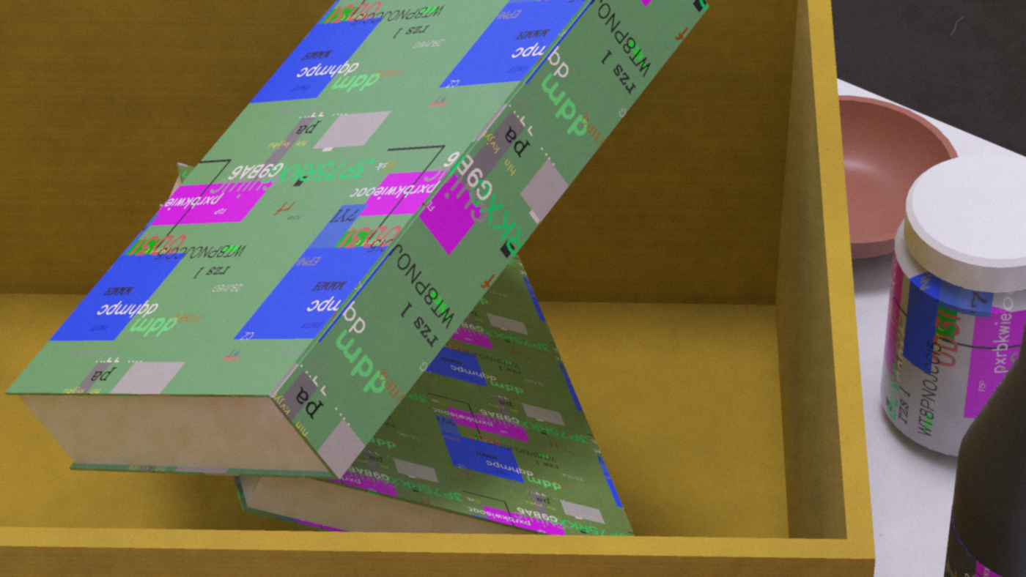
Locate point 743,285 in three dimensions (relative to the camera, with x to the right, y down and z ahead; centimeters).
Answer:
(8.3, -0.1, 149.6)

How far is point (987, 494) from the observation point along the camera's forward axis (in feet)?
4.05

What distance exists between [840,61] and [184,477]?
1620mm

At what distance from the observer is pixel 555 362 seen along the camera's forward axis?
1367 millimetres

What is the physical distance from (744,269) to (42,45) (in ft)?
0.87

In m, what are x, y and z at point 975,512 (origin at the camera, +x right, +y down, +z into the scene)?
(0.138, 0.067, 1.241)

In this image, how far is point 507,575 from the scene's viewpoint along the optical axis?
117.9cm

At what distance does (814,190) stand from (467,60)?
12.7 cm

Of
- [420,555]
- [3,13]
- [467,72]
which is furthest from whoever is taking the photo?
[3,13]

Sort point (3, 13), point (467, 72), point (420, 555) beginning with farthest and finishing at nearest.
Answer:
1. point (3, 13)
2. point (467, 72)
3. point (420, 555)

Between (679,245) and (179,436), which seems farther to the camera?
(679,245)

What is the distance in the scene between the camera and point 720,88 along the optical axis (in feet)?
4.71

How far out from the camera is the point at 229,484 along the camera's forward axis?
143.0 centimetres

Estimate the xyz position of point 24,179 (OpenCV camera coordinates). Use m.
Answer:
(-0.172, -0.038, 1.466)

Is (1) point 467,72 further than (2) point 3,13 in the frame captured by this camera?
No

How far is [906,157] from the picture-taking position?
1553 millimetres

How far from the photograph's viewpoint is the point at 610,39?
49.63 inches

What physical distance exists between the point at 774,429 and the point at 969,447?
0.22m

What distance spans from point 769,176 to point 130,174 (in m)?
0.23

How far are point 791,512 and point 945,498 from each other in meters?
0.06

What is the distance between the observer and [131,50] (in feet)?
4.68

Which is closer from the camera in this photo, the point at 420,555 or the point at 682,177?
the point at 420,555

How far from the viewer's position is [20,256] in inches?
58.66
